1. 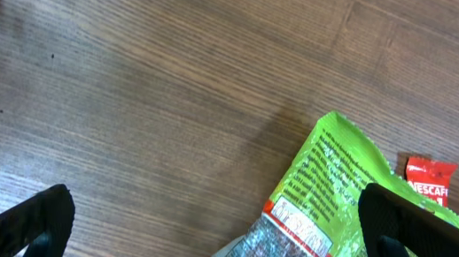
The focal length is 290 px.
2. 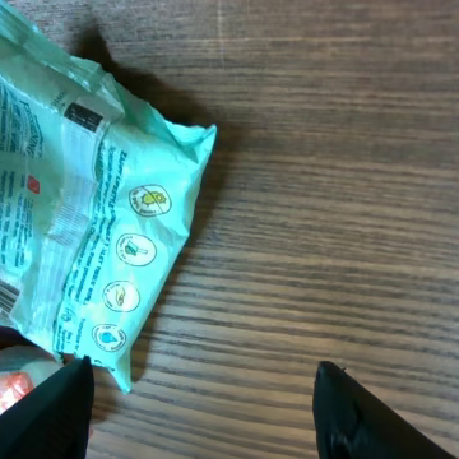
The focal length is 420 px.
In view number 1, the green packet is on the right.
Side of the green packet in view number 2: left.
